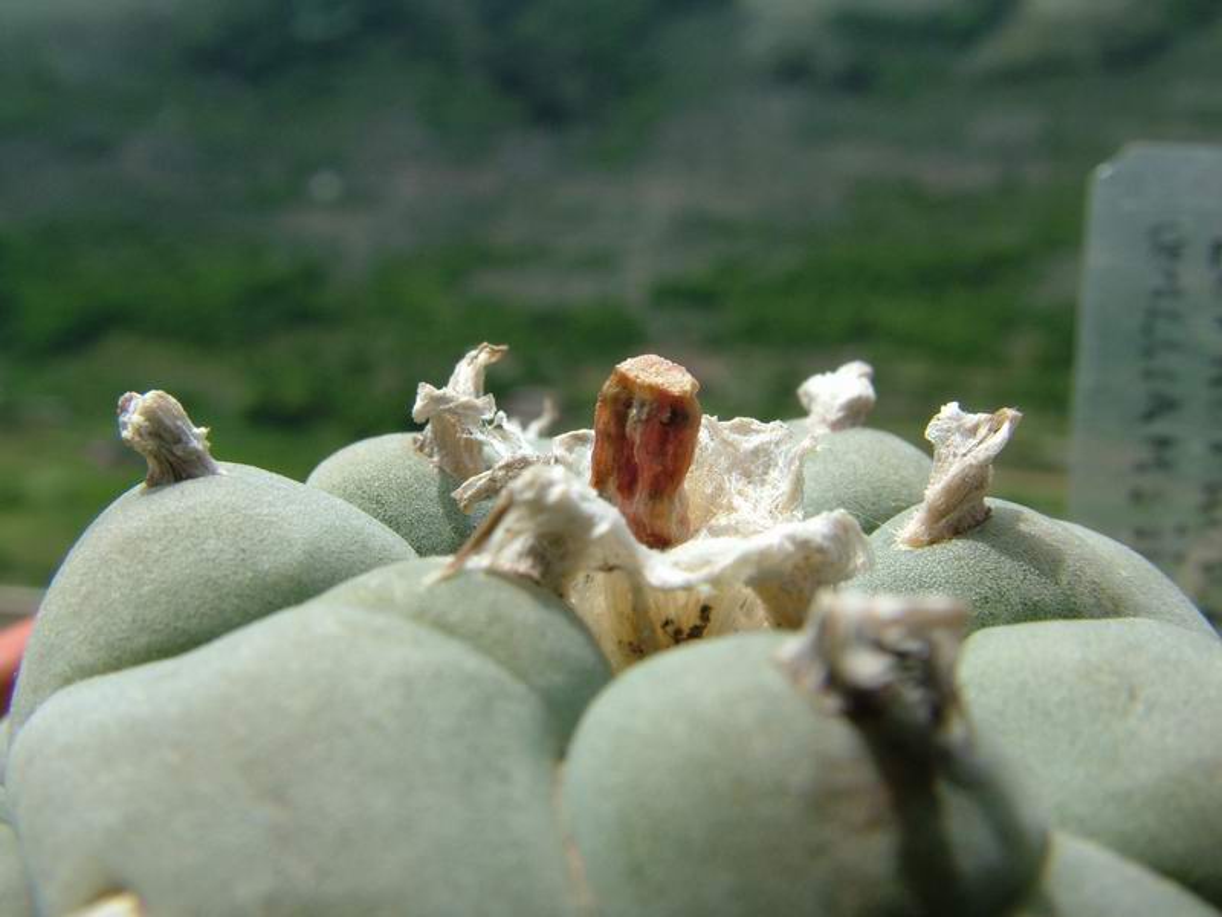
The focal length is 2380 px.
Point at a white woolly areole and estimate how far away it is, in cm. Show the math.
Position in the image: (653, 578)
Endpoints: (469, 544), (857, 572)
Apparent size = sqrt((857 - 469)^2 + (572 - 544)^2) = 389 px
True size ≈ 1.7 cm
Distance = focal length * true size / apparent size = 2380 * 1.7 / 389 = 10.4 cm
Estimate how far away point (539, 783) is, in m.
0.092
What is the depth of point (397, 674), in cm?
9.3
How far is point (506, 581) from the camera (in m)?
0.100
